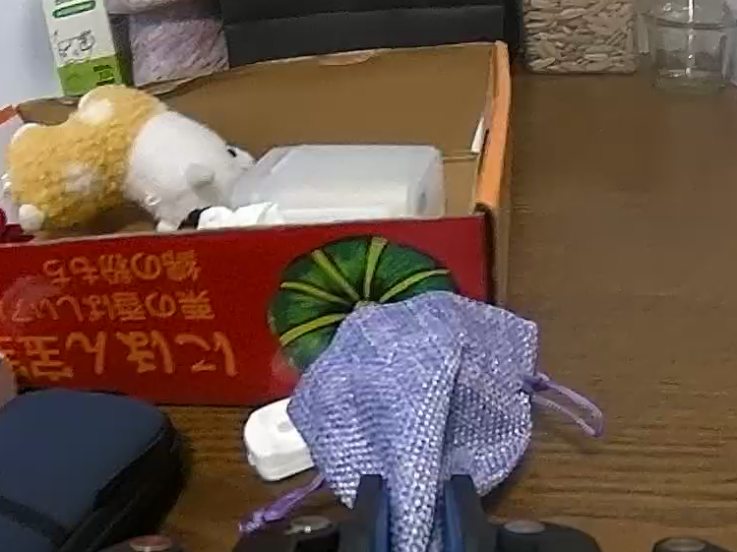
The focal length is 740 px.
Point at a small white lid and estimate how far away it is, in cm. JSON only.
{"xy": [278, 454], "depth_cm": 22.0}
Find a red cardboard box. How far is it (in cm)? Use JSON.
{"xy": [180, 316], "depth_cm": 23.1}
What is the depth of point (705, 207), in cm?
35.5
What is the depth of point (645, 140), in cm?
44.1
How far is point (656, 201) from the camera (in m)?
0.364
